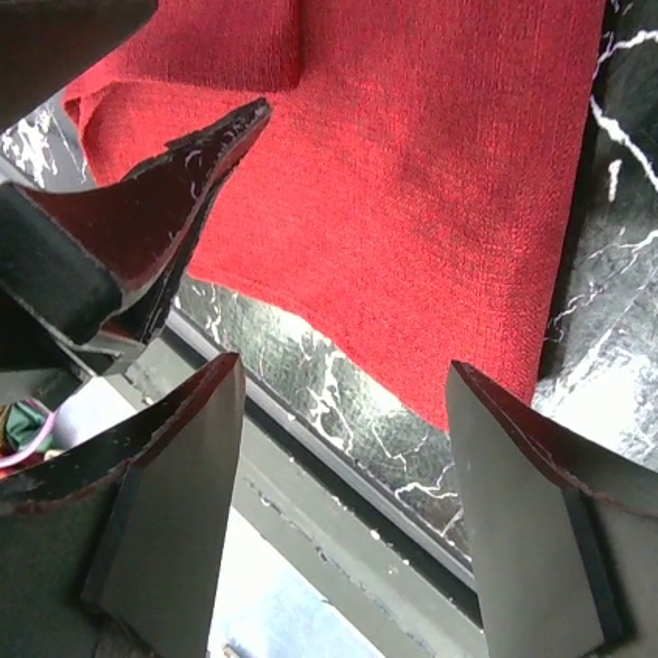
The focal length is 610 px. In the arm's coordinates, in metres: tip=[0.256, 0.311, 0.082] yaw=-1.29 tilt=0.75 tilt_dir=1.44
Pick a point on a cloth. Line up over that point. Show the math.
Cloth: at (420, 44)
Spot straight below the gripper: (453, 281)
Gap right in the image ≈ -0.019 m
Gap up in the image ≈ 0.064 m
Image right, in the arm's axes = (cos(yaw), sin(yaw)) = (cos(-1.29), sin(-1.29)) = (0.277, -0.961)
Image up, in the arm's axes = (-sin(yaw), cos(yaw)) = (0.961, 0.277)
Move = gap right · image right + gap up · image up = -0.019 · (0.277, -0.961) + 0.064 · (0.961, 0.277) = (0.056, 0.036) m
New position = tip + move = (0.256, 0.311) + (0.056, 0.036) = (0.312, 0.347) m
Distance to move = √(0.056² + 0.036²) = 0.067 m
Lined up to begin with (within 0.02 m)? 0.067 ≥ 0.02, so no
